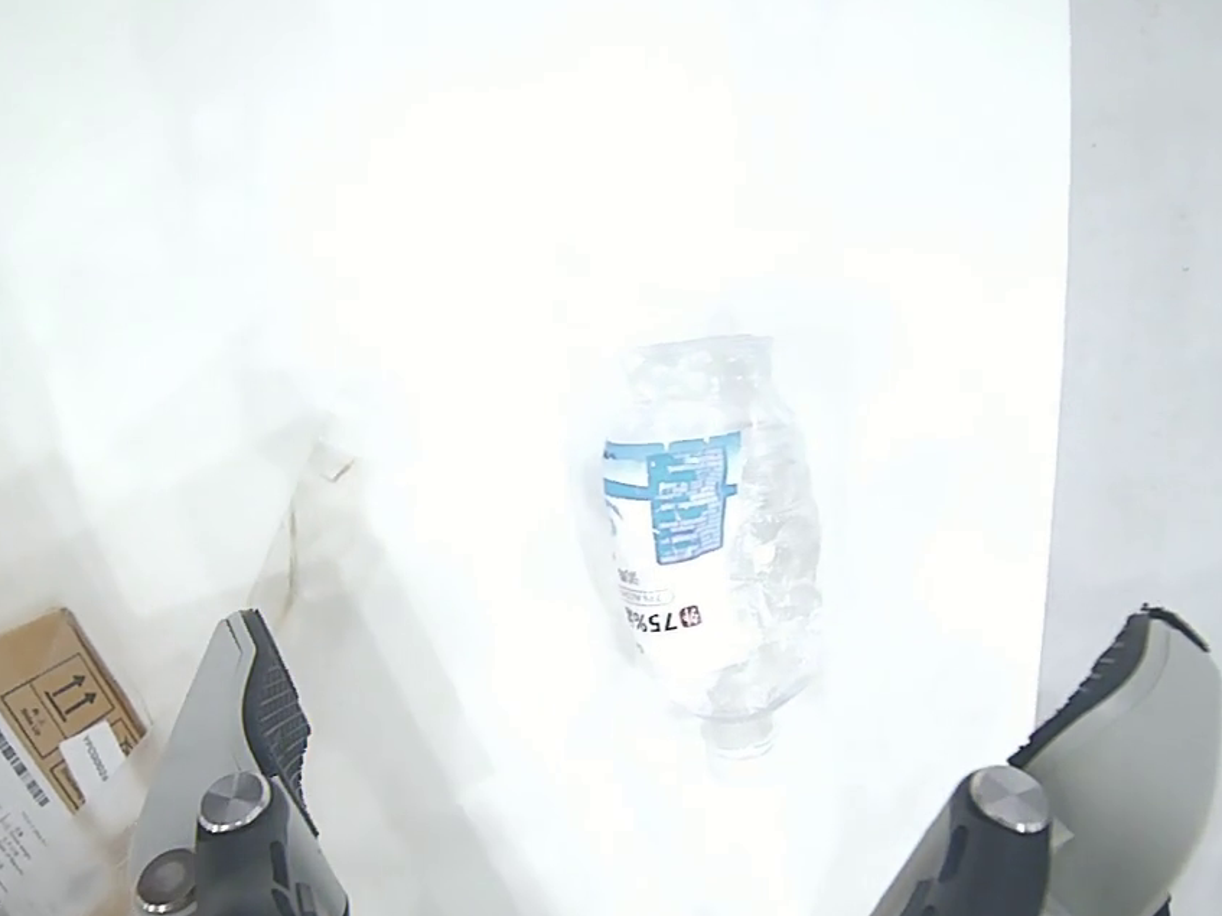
The bottle: how long in metres? Looks like 0.171 meters.
Distance of the bottle from the lens in metres? 0.244 meters from the camera.
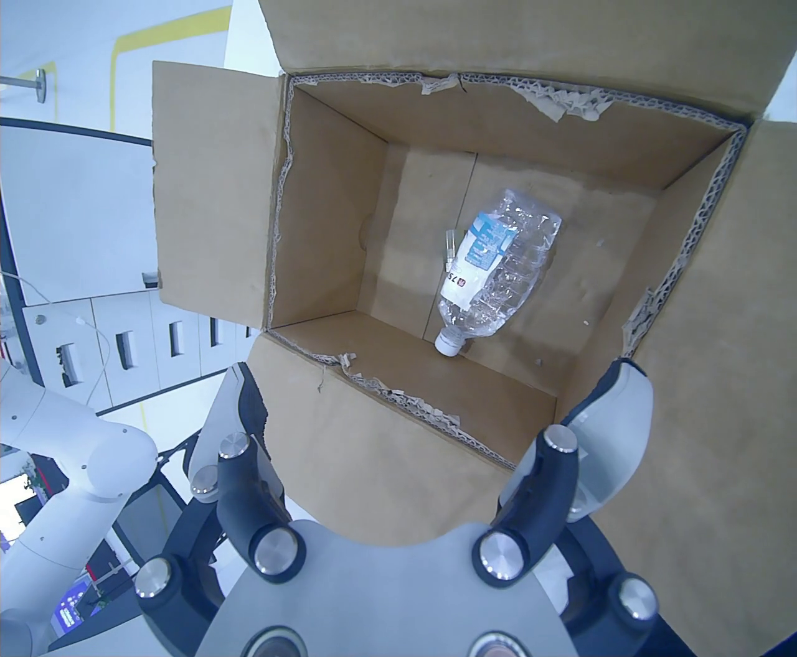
Distance of the cardboard box from the lens in metres? 0.299 meters from the camera.
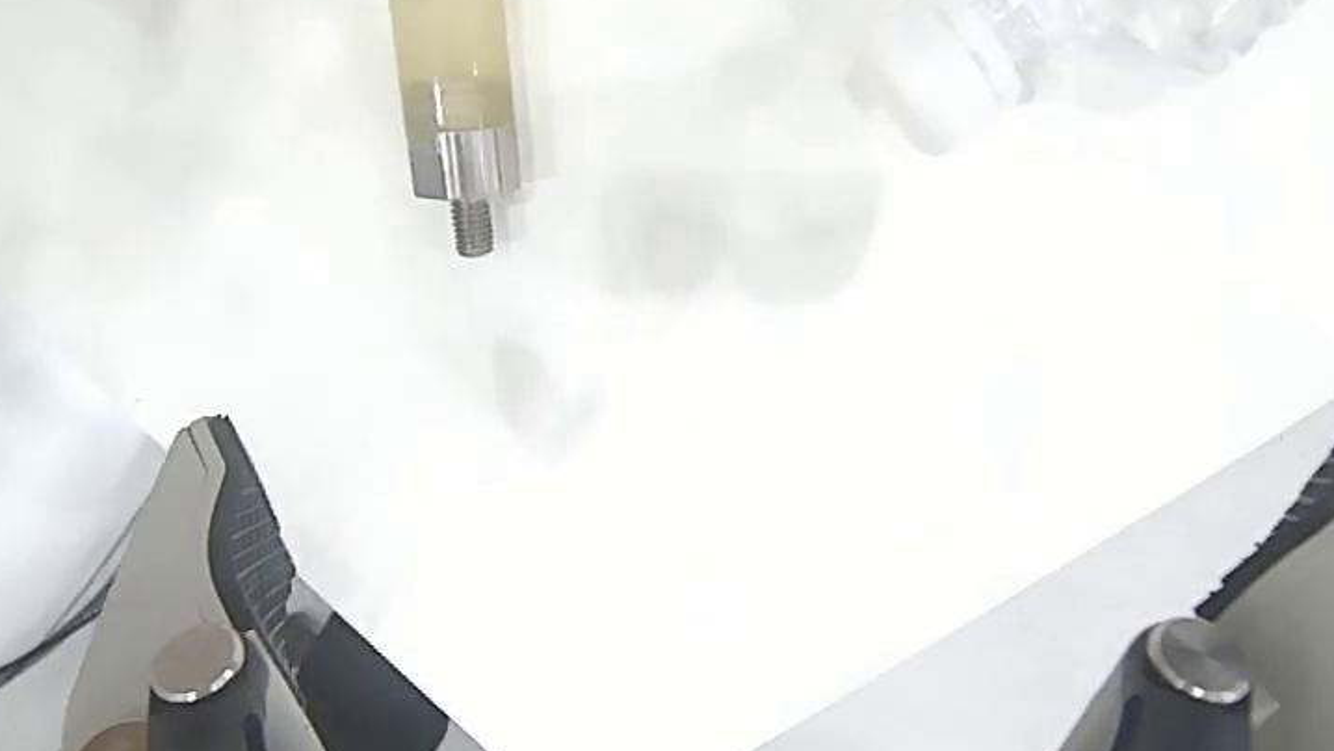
Distance of the white cap from the lens in metres? 0.172 meters from the camera.
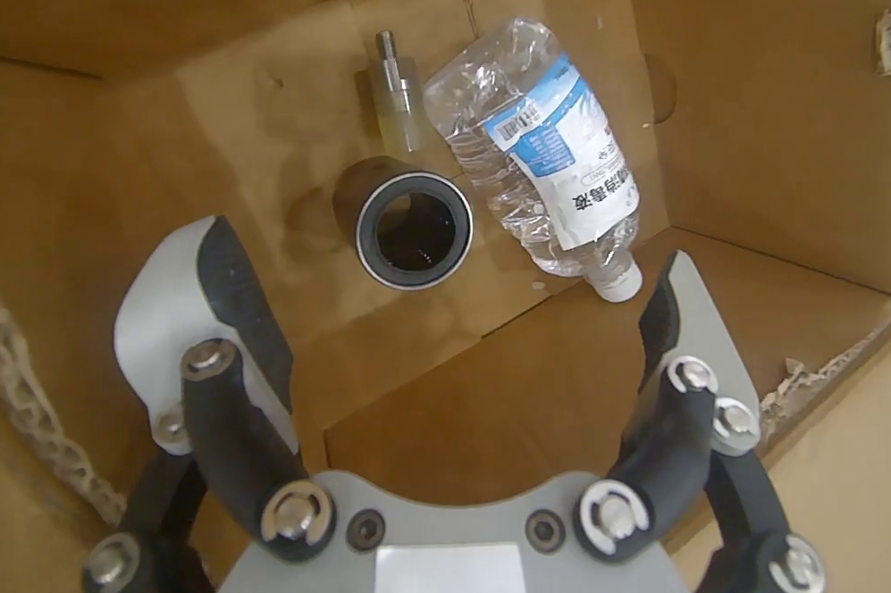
Distance of the box from the lens in metres? 0.190 meters from the camera.
